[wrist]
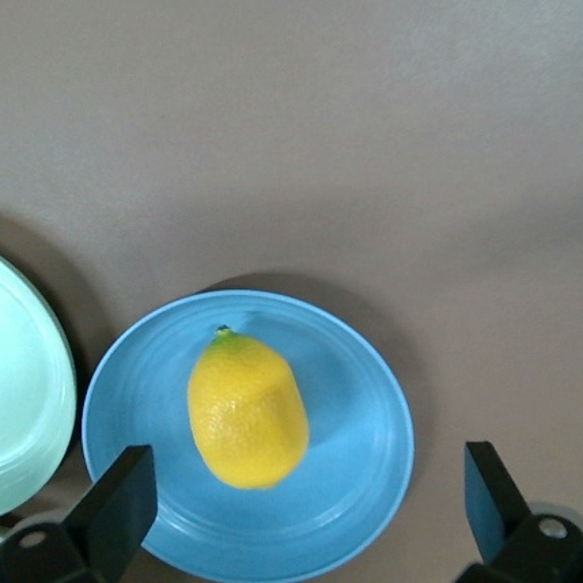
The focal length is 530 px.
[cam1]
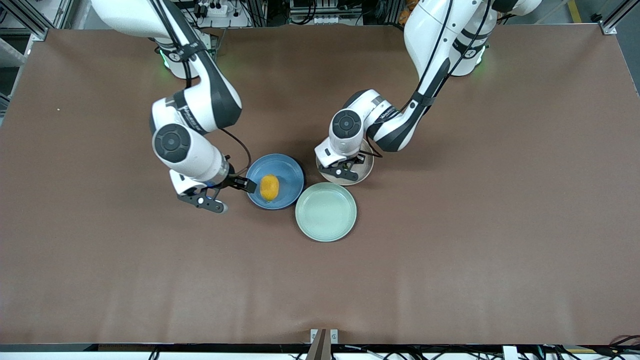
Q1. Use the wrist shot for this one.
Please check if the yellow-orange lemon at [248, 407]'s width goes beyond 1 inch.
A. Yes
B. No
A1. A

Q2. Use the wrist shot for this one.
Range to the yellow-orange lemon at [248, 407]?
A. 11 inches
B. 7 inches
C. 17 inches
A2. A

